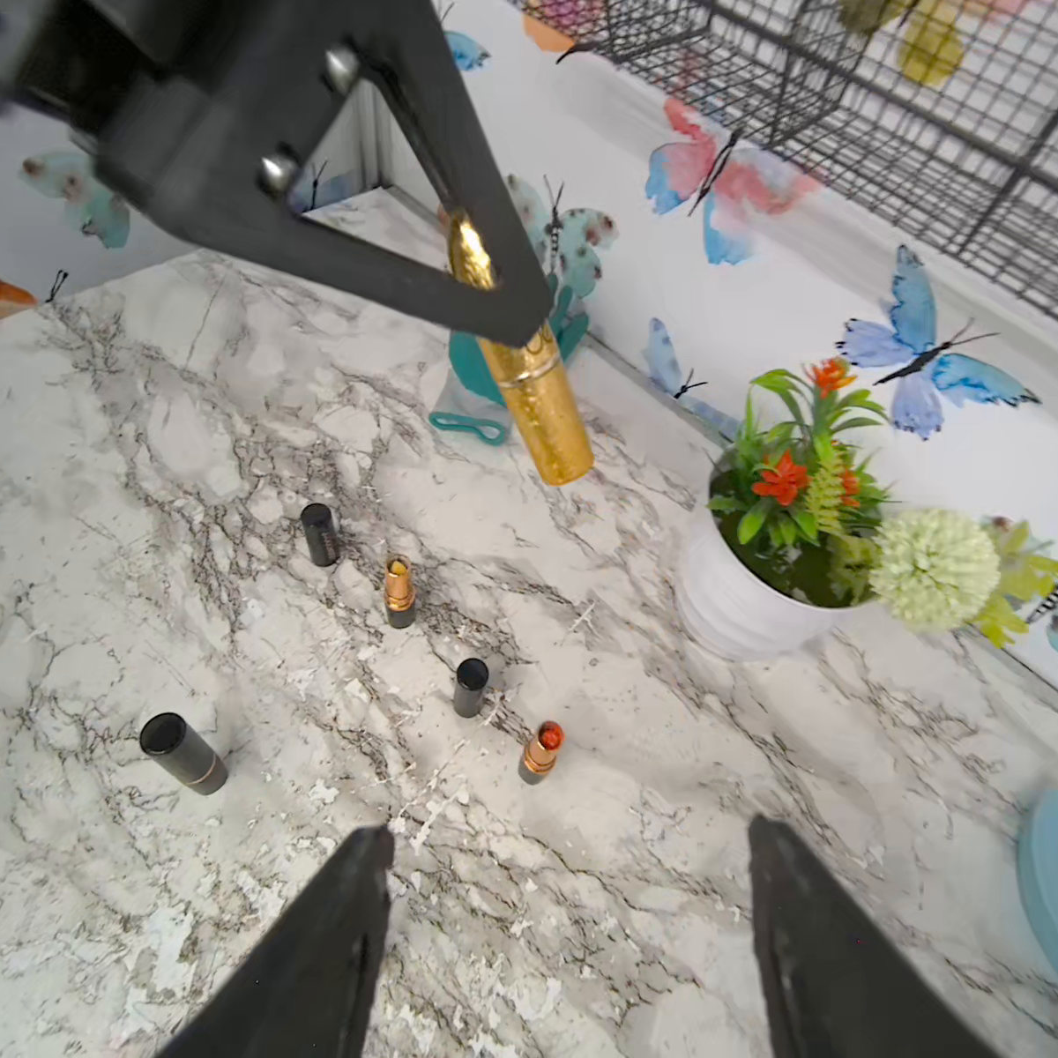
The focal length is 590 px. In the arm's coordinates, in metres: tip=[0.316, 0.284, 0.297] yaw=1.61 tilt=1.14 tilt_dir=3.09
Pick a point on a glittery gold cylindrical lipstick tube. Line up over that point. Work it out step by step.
Glittery gold cylindrical lipstick tube: at (542, 413)
Going straight down, the gripper lands at: (449, 973)
Offset right in the picture ≈ -0.003 m
Offset up in the picture ≈ 0.101 m
Picture right, in the arm's axes = (cos(yaw), sin(yaw)) = (cos(1.61), sin(1.61)) = (-0.039, 0.999)
Picture up, in the arm's axes = (-sin(yaw), cos(yaw)) = (-0.999, -0.039)
Move = offset right · picture right + offset up · picture up = -0.003 · (-0.039, 0.999) + 0.101 · (-0.999, -0.039) = (-0.101, -0.007) m
Target = tip + move = (0.316, 0.284) + (-0.101, -0.007) = (0.215, 0.277) m
Distance to move = √((-0.101)² + (-0.007)²) = 0.101 m
Lined up to begin with (within 0.02 m)? 0.101 ≥ 0.02, so no
